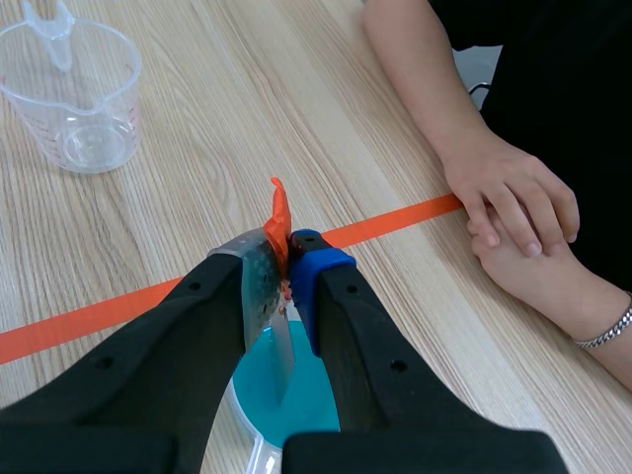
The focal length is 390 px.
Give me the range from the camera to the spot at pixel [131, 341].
6.8 centimetres, roughly.

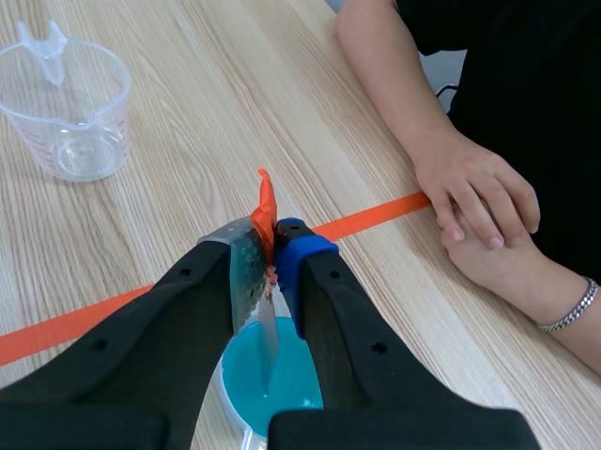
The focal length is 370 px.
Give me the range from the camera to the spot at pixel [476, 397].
30.7 centimetres, roughly.

